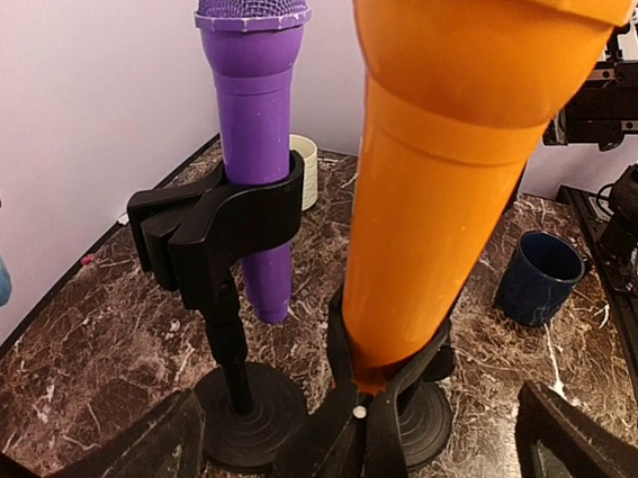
<question>If this photo were printed on thin paper and viewed from the back against a light, which side would the stand @ (194, 230) be on, right or left?</question>
<answer>right</answer>
<question>Listing them right to left as the camera sees them, which should I name first, the purple microphone @ (253, 11) or the orange microphone @ (484, 33)?</question>
<answer>the orange microphone</answer>
<question>Which side of the orange microphone @ (484, 33), left or right in the camera view, faces away from the purple microphone @ (253, 11)?</question>
<answer>right</answer>
<question>If I tell someone to run a cable straight from the camera to one object, which needs more cable, the orange microphone @ (484, 33) or the purple microphone @ (253, 11)?</question>
<answer>the purple microphone</answer>
